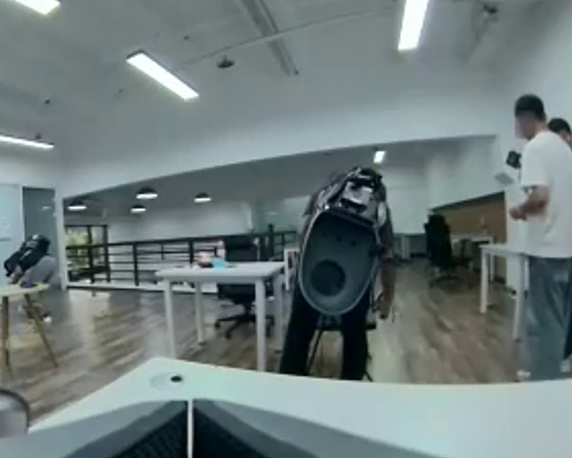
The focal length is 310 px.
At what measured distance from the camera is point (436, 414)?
0.392 metres

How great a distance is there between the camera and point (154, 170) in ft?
16.126

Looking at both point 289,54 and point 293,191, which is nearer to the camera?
point 289,54

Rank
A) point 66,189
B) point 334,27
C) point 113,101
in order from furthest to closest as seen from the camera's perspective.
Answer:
point 66,189 → point 113,101 → point 334,27

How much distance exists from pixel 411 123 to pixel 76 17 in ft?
14.087

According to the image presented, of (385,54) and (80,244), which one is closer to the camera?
(385,54)

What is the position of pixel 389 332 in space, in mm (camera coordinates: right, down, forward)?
(1003, 950, 2914)

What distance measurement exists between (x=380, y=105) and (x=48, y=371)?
4871 mm

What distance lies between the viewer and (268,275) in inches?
81.77

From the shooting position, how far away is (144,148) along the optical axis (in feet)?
15.977

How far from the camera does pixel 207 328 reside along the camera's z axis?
3083 millimetres

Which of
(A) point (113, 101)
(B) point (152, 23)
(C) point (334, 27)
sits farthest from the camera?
(A) point (113, 101)

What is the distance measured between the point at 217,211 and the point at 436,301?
141.74 inches

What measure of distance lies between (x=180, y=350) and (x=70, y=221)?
13.893 ft

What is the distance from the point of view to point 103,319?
3297 mm

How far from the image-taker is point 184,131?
4.743m

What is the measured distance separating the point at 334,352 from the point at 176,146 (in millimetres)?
3966

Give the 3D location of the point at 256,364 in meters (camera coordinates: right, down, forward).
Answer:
(-0.187, 1.014, 2.200)

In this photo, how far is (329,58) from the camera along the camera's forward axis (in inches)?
162.97

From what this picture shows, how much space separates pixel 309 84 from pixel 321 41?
696 mm

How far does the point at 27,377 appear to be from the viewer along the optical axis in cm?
165.6

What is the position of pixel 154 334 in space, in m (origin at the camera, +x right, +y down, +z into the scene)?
(-1.339, 1.116, 2.910)
